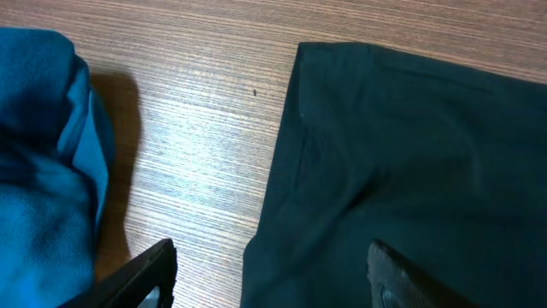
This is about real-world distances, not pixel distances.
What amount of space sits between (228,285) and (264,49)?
16.6cm

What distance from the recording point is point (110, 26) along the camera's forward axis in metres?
0.226

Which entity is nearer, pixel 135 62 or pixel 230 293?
pixel 230 293

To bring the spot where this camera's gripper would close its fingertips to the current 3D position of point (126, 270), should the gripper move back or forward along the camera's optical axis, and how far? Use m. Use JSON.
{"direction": "back", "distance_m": 0.026}

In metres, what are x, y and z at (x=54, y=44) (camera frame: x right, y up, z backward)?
(-0.135, 0.068, -0.168)

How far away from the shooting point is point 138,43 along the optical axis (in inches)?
8.64

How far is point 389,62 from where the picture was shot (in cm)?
18.8

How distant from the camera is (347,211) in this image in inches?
7.01

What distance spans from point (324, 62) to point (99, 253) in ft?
0.690

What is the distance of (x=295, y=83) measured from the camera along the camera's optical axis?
19.6 centimetres

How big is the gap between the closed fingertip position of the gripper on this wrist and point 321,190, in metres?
0.093

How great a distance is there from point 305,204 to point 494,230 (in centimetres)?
11.4

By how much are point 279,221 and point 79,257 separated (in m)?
0.125

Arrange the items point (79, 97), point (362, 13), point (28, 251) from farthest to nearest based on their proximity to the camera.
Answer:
point (362, 13) > point (79, 97) > point (28, 251)

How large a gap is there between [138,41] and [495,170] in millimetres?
269

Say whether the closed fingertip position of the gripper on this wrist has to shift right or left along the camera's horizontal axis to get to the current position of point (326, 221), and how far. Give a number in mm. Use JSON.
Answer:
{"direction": "right", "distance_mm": 34}

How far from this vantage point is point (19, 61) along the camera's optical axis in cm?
15.7

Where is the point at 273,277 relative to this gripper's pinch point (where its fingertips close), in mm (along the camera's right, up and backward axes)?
(0, -45, -83)

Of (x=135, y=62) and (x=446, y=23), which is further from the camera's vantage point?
(x=135, y=62)

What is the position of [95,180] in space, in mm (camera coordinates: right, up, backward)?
(-121, -18, -186)

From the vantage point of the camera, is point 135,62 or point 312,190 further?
point 135,62

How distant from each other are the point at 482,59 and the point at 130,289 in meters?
0.229

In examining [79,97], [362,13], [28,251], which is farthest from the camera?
[362,13]

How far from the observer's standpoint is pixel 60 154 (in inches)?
7.05

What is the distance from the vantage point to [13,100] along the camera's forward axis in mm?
159

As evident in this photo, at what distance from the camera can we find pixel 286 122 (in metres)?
0.192

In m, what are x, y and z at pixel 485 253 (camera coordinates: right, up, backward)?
(0.127, -0.059, -0.164)
